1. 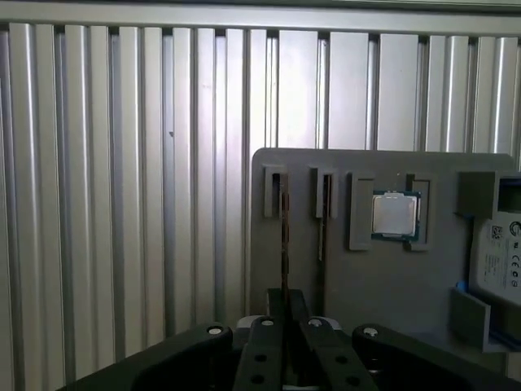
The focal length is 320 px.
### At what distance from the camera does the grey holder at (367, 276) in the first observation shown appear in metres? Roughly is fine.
The grey holder at (367, 276) in the first observation shown sits about 0.25 m away.

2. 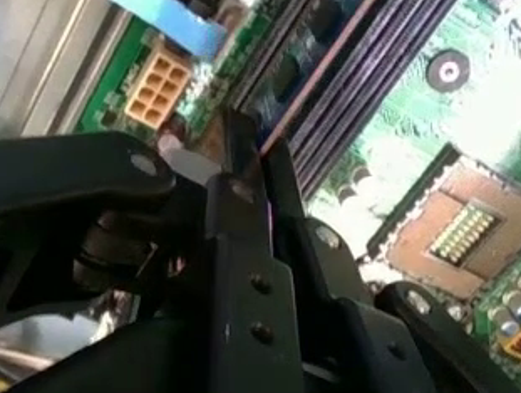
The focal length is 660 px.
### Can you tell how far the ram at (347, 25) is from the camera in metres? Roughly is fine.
Roughly 0.17 m from the viewpoint.

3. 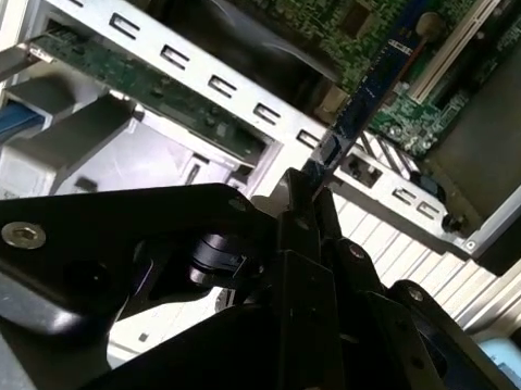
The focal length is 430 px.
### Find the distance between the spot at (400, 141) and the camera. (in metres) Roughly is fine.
It's roughly 0.35 m from the lens.

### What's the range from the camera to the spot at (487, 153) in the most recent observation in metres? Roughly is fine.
Somewhere near 0.28 m.

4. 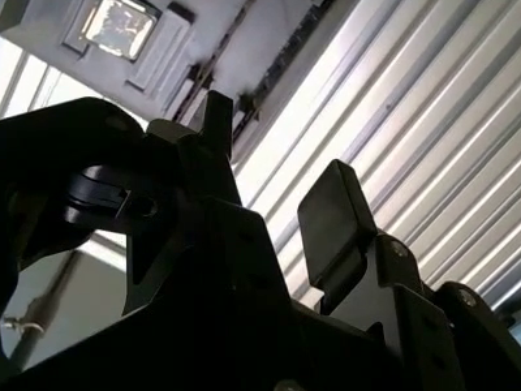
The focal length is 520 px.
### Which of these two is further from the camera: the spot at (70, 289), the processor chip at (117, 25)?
The spot at (70, 289), by depth.

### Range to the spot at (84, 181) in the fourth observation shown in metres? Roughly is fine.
About 0.10 m.

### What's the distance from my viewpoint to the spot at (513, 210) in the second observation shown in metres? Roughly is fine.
Maybe 0.21 m.

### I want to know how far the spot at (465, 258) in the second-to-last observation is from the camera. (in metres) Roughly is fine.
Roughly 0.23 m from the viewpoint.

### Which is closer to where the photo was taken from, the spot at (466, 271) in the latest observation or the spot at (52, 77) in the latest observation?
The spot at (52, 77) in the latest observation, it seems.

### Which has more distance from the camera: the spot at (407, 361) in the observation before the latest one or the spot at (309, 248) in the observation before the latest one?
The spot at (309, 248) in the observation before the latest one is further.

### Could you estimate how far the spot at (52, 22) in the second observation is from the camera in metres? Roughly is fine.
Roughly 0.18 m from the viewpoint.

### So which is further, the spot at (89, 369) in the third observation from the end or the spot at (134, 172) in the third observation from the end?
The spot at (134, 172) in the third observation from the end is the farther one.

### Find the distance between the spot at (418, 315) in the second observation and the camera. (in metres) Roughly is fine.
0.12 m.

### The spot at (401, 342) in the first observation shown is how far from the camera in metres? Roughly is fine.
It's roughly 0.10 m from the lens.

